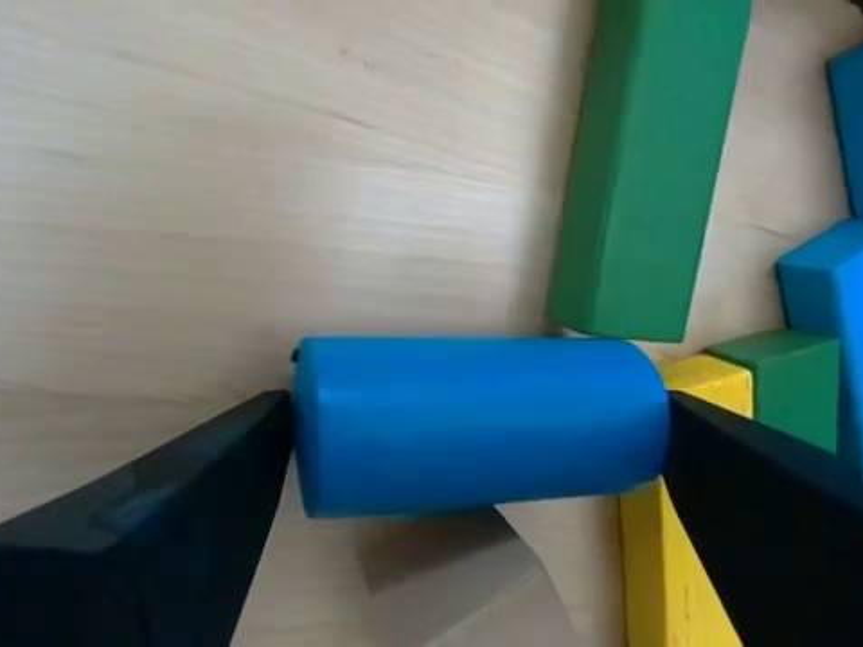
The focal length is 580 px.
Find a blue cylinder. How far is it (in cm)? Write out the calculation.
Location: (477, 426)
Endpoints: (297, 426), (667, 426)
Size in pixels = 667 - 297 = 370 px
Real size: about 6.2 cm
Depth = focal length * real size / size in pixels = 580 * 6.2 / 370 = 9.7 cm
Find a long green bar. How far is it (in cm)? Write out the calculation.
Location: (648, 162)
Endpoints: (571, 150), (717, 176)
Size in pixels = sqrt((717 - 571)^2 + (176 - 150)^2) = 148 px
Real size: about 2.7 cm
Depth = focal length * real size / size in pixels = 580 * 2.7 / 148 = 10.6 cm
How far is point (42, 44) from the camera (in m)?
0.087
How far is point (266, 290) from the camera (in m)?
0.103
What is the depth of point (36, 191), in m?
0.090
